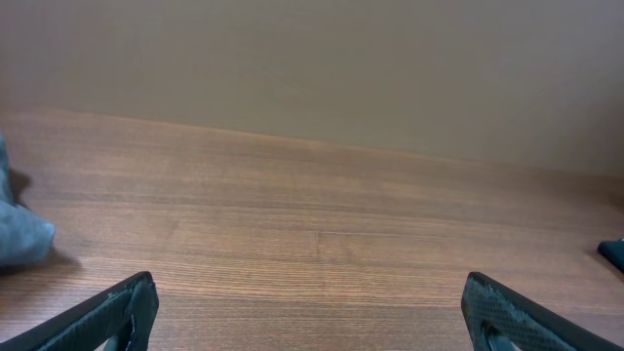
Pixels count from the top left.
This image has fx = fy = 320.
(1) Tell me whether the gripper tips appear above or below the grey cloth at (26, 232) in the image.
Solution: below
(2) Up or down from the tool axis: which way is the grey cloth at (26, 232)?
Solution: down
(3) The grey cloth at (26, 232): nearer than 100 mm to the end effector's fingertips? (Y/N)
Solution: N
